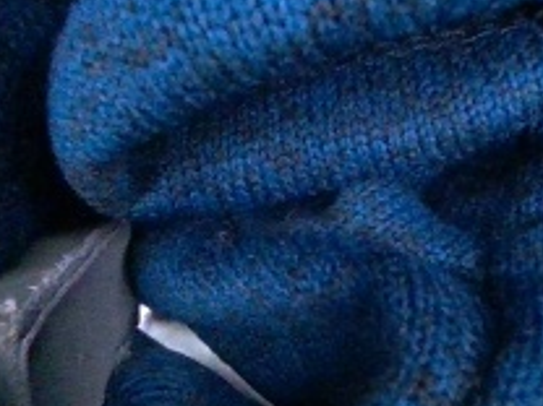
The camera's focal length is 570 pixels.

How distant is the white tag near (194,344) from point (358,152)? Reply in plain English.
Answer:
The white tag near (194,344) lies at a distance from point (358,152) of about 46 mm.
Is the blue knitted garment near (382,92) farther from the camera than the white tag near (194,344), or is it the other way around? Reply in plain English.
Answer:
Between the white tag near (194,344) and the blue knitted garment near (382,92), the one that lies farther from the camera is the white tag.
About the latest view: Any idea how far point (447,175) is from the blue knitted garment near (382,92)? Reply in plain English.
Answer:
The straight-line distance between point (447,175) and the blue knitted garment near (382,92) is 15 mm.
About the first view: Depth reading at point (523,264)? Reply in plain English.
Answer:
Relative to the camera, point (523,264) sits at a depth of 67 mm.
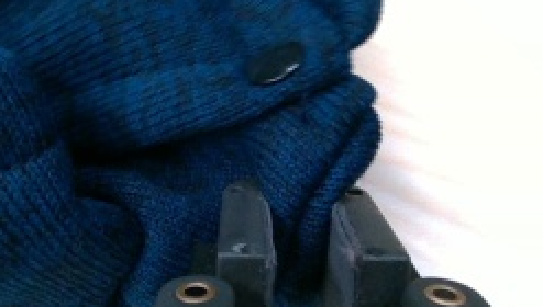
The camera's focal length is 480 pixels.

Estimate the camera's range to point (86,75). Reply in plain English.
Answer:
From the viewpoint of this photo, point (86,75) is 110 mm away.
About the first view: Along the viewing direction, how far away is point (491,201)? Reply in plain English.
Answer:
The depth at point (491,201) is 72 mm.
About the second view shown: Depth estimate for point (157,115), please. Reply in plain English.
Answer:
Point (157,115) appears at a camera distance of 100 mm.
